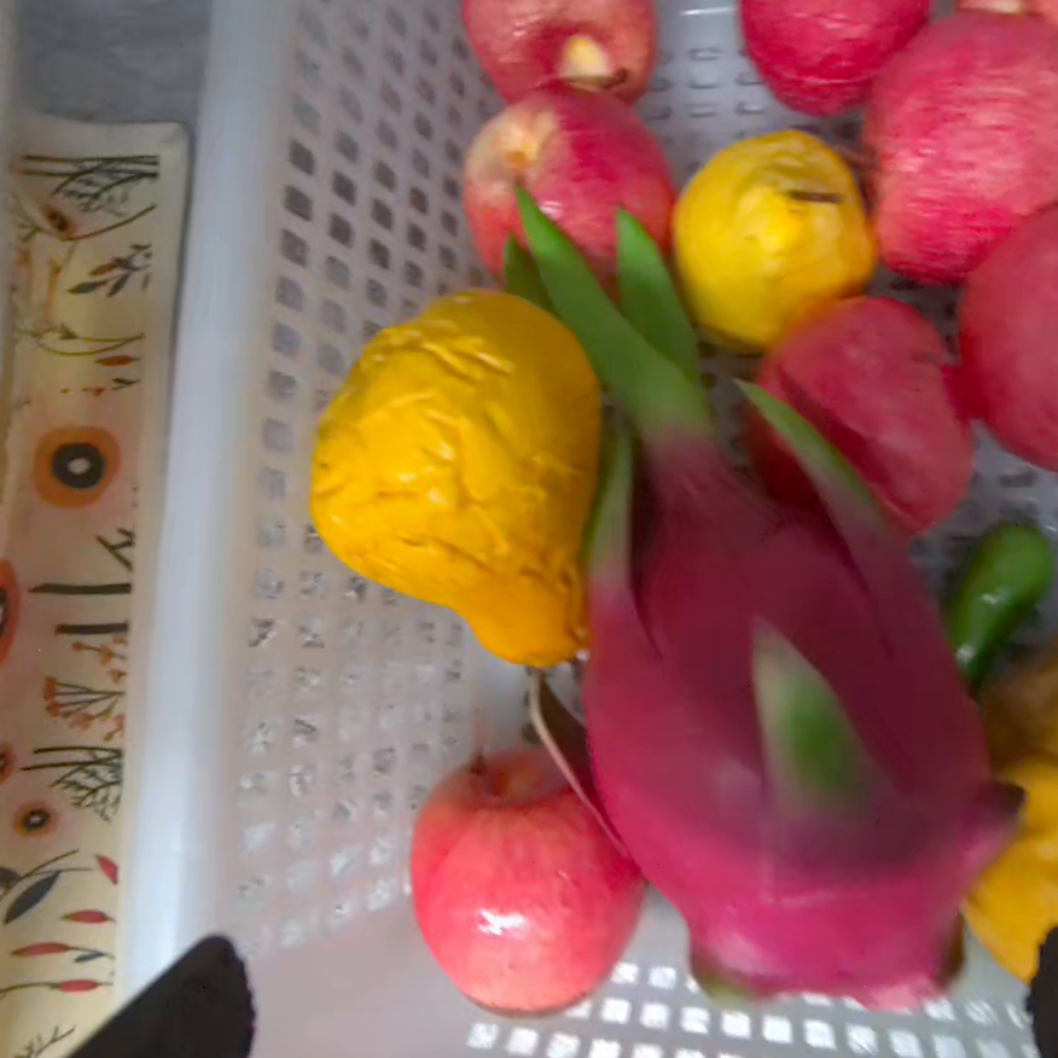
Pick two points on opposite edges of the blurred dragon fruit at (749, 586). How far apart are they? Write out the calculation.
Real size ≈ 6.9 cm
Edges: (590, 657), (890, 525)
Apparent size = sqrt((890 - 590)^2 + (657 - 525)^2) = 328 px
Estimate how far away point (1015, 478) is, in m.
0.242
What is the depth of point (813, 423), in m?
0.190
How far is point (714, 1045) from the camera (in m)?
0.200
